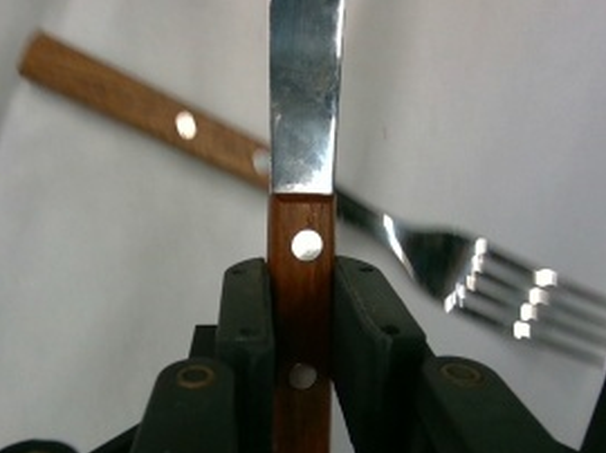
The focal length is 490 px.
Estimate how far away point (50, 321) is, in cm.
16.2
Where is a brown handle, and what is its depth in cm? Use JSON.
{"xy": [57, 68], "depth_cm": 15.6}
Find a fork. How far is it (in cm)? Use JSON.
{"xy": [488, 285], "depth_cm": 15.5}
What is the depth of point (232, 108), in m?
0.163
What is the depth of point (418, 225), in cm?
15.8
